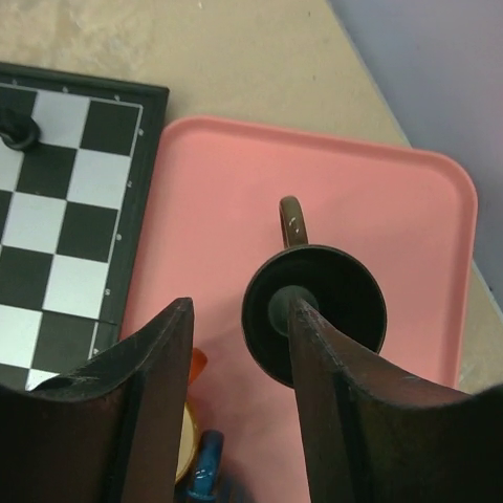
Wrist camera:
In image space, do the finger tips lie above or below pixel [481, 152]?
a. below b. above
a. below
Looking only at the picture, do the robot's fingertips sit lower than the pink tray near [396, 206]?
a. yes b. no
a. yes
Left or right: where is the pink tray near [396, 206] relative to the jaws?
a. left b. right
b. right
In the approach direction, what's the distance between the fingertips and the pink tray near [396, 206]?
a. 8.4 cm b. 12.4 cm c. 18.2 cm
b. 12.4 cm
